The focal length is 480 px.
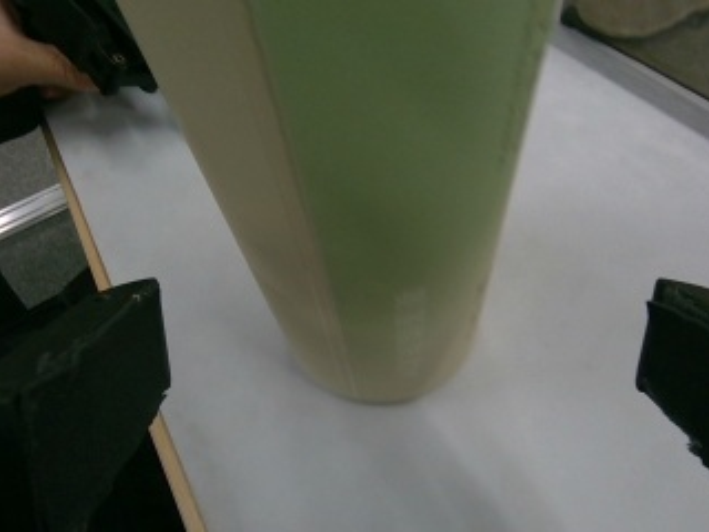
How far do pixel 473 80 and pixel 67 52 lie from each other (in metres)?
0.250

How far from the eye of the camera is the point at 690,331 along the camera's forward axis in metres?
0.075

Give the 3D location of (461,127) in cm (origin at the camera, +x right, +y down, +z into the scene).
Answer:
(2.0, -2.5, 8.7)

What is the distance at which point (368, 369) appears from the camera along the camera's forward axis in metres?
0.153

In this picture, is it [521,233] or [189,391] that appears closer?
[189,391]

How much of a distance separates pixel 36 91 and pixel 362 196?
1.000 ft

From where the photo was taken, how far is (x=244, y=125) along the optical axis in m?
0.084

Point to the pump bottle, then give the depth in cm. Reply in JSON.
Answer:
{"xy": [355, 189], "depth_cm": 9.1}

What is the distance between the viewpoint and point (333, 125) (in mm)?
81

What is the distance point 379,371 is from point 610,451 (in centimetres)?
8.7

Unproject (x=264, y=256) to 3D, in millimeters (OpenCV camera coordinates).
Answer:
(-22, -2, 118)

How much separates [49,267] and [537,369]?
1.246m

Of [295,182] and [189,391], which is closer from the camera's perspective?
[295,182]

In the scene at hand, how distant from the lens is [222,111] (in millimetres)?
84

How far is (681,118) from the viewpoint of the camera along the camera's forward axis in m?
0.247

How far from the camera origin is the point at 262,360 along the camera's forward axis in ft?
0.651

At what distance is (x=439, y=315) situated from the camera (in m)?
0.134

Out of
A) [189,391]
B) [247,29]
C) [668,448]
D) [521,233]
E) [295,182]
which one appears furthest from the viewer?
[521,233]
